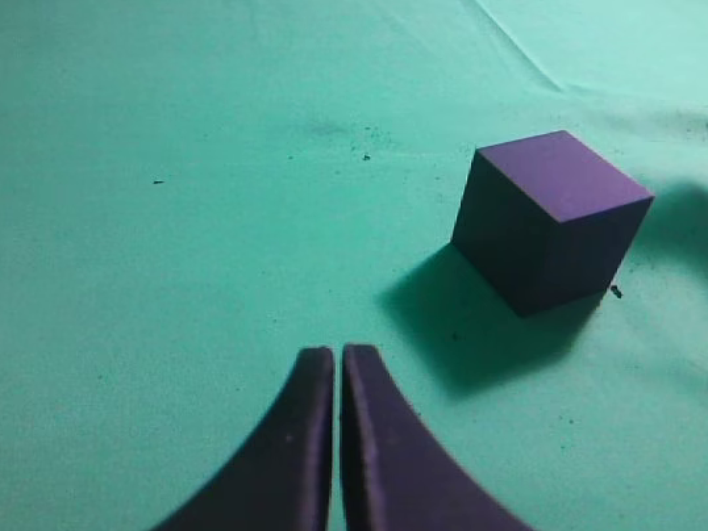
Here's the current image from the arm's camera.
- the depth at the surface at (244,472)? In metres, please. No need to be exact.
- 0.08 metres.
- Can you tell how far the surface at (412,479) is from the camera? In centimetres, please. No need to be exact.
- 8 centimetres.
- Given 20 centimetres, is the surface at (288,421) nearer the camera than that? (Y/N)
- Y.
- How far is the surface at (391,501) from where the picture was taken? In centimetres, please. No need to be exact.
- 7 centimetres.
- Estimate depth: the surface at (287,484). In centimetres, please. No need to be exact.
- 8 centimetres.
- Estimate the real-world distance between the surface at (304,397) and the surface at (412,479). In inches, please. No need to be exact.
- 1 inch.
